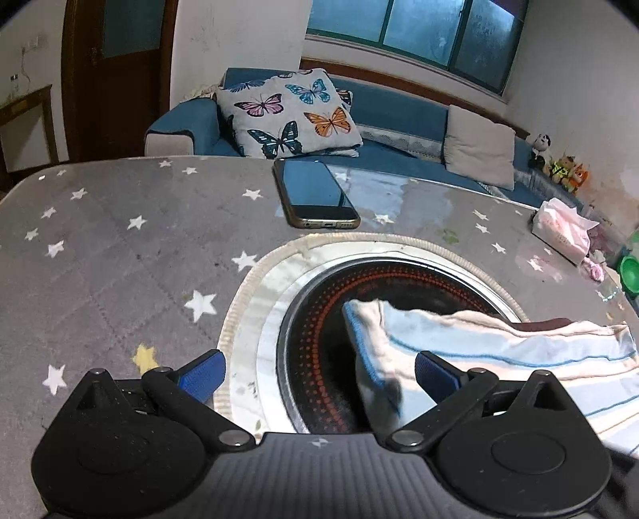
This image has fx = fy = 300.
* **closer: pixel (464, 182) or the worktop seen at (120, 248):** the worktop seen at (120, 248)
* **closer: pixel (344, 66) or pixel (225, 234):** pixel (225, 234)
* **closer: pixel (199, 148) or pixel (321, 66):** pixel (199, 148)
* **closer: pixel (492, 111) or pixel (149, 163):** pixel (149, 163)
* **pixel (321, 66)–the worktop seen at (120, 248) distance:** 6.3 ft
